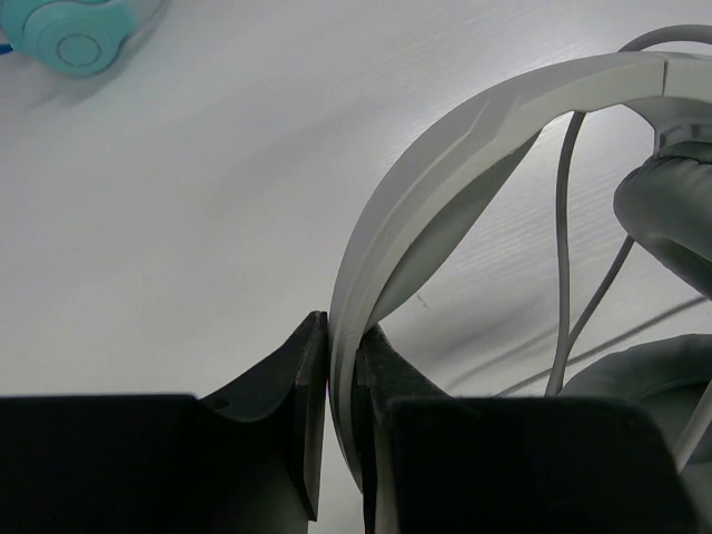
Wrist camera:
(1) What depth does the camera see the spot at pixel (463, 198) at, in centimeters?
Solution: Looks like 11.3 centimeters.
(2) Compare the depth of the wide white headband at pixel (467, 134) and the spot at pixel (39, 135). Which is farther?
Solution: I think the spot at pixel (39, 135).
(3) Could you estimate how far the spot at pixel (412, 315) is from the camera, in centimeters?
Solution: 35.4 centimeters, roughly.
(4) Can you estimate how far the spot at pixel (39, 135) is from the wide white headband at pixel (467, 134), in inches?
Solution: 18.1 inches
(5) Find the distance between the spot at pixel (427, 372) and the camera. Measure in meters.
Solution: Around 0.351 meters.
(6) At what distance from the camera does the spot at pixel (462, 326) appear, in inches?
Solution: Its depth is about 13.7 inches.
